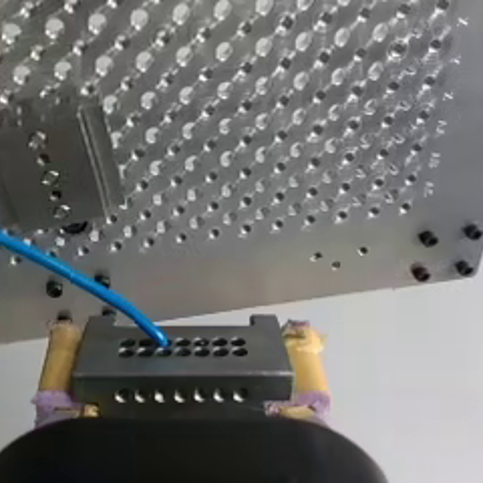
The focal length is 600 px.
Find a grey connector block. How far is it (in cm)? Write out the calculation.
Location: (41, 145)
Opposite edges: (26, 102), (63, 225)
Span in pixels = √((63 − 26)² + (225 − 102)²) = 128 px
Actual span ≈ 4.4 cm
Depth = focal length × actual span ÷ span in pixels = 600 × 4.4 ÷ 128 = 20.6 cm
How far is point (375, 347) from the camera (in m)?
0.47
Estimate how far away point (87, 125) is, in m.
0.20
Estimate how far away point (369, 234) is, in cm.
39.0
